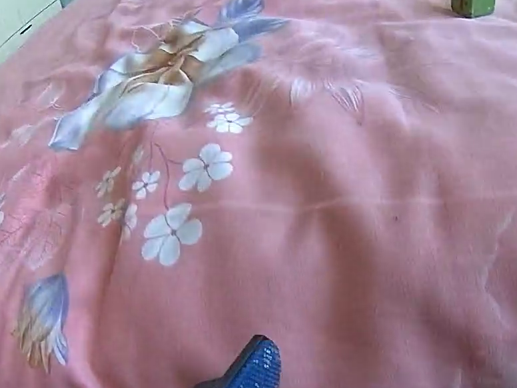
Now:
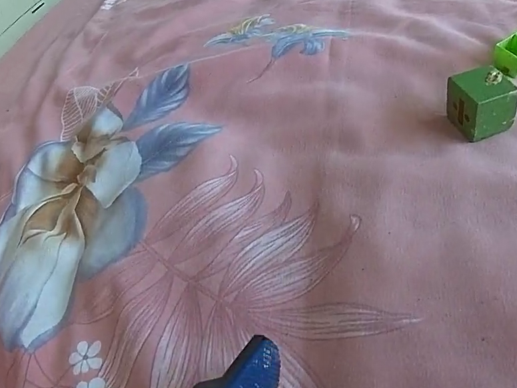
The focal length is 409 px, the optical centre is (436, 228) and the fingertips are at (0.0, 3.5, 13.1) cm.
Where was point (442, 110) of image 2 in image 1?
[447, 5]
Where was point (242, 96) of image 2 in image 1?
[309, 4]
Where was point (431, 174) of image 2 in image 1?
[449, 25]
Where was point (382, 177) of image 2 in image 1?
[420, 26]
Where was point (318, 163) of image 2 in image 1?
[376, 25]
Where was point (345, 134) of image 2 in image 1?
[389, 14]
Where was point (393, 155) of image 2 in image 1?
[424, 20]
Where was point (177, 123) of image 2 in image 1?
[263, 17]
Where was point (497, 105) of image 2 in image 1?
out of view
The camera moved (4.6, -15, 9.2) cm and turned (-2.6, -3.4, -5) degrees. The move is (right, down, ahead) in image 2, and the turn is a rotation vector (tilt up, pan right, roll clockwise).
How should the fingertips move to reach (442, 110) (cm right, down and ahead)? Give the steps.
Same point in image 1: (447, 5)
Lens distortion: too large to triangulate
Depth ~ 23.8 cm
Right of the camera ~ 0.4 cm
Down from the camera ~ -7.1 cm
From the fingertips = (right, down, depth) - fingertips = (0.4, -7.1, 23.8) - (0.0, 3.5, 13.1) = (0.4, -10.6, 10.7) cm
Would the fingertips close on that exact spot? no
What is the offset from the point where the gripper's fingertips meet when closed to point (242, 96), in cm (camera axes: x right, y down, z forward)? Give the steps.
Same point in image 1: (309, 4)
Lens distortion: too large to triangulate
Depth ~ 24.0 cm
Right of the camera ~ -12.9 cm
Down from the camera ~ -8.8 cm
From the fingertips = (right, down, depth) - fingertips = (-12.9, -8.8, 24.0) - (0.0, 3.5, 13.1) = (-12.9, -12.3, 10.9) cm
Would the fingertips close on that exact spot? no
